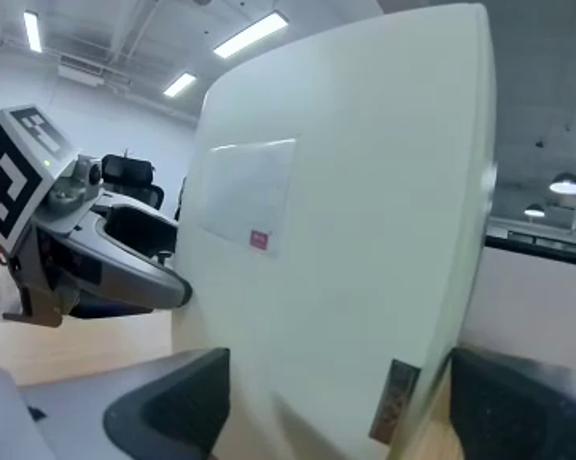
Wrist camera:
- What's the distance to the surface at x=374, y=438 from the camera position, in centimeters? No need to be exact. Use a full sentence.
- Seen from the camera, the surface at x=374, y=438 lies at a depth of 7 centimeters.
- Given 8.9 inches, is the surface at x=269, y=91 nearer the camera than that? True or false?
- True
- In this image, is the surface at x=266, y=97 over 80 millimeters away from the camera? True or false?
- True
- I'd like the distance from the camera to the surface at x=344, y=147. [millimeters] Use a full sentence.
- The surface at x=344, y=147 has a depth from the camera of 87 millimeters.
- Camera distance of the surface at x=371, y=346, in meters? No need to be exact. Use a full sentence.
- The depth of the surface at x=371, y=346 is 0.07 meters.
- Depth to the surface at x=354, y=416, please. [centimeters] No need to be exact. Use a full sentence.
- From where the picture was taken, the surface at x=354, y=416 is about 7 centimeters away.
